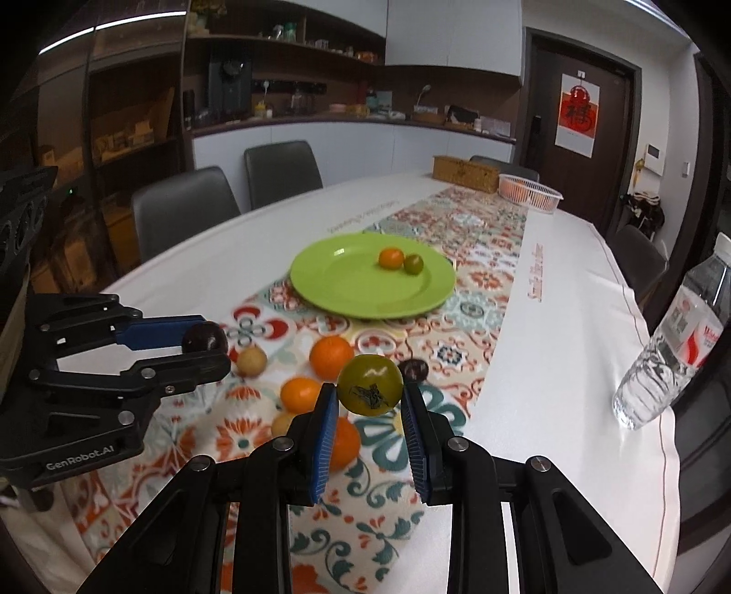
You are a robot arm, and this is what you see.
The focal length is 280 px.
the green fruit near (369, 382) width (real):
3 centimeters
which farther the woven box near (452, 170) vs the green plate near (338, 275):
The woven box
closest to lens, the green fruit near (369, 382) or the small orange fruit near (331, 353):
The green fruit
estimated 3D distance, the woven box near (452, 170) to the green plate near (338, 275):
84 centimeters
